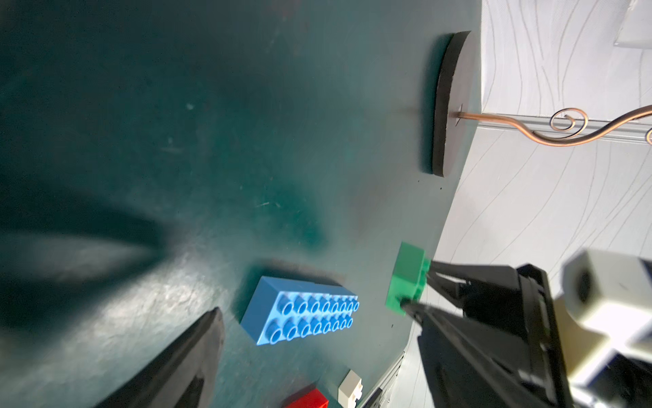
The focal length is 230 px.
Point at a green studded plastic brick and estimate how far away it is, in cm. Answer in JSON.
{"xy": [411, 267], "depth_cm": 17.3}
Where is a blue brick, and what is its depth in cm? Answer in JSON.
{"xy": [293, 309], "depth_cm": 14.6}
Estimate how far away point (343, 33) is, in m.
0.144
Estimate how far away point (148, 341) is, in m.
0.100
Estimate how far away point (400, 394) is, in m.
0.701
